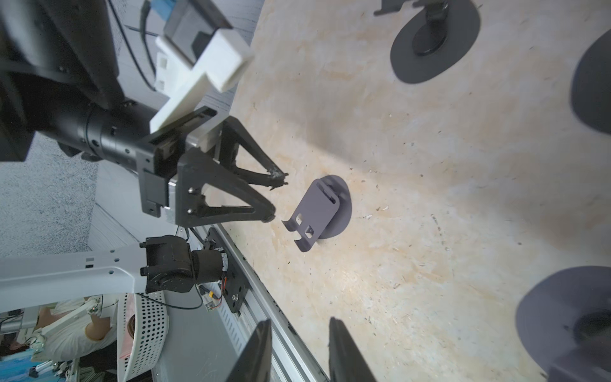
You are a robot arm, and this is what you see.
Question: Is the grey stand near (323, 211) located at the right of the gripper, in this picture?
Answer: yes

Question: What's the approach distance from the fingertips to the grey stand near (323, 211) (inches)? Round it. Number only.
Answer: 7

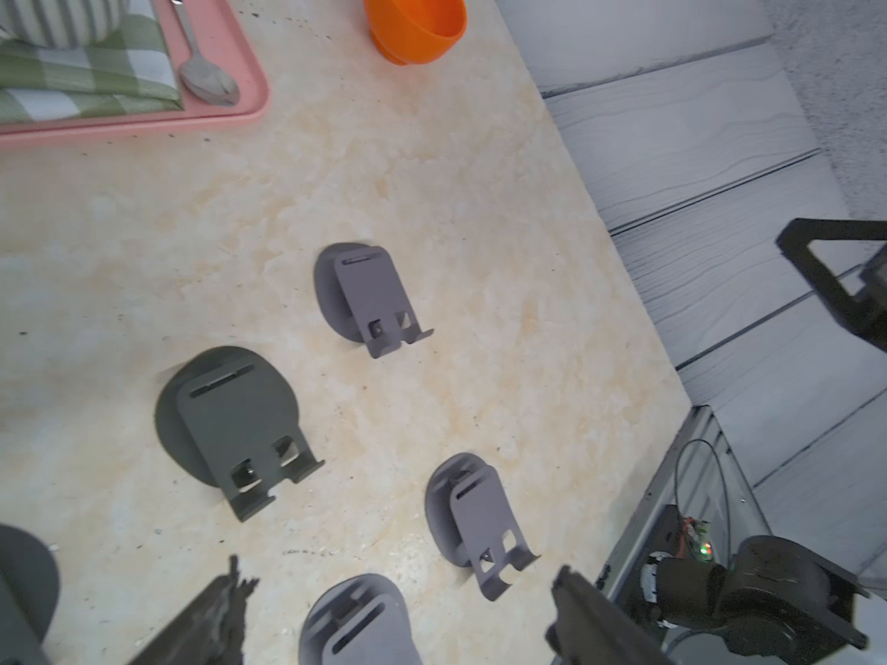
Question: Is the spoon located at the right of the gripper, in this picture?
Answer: no

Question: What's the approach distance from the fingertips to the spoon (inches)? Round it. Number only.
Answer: 11

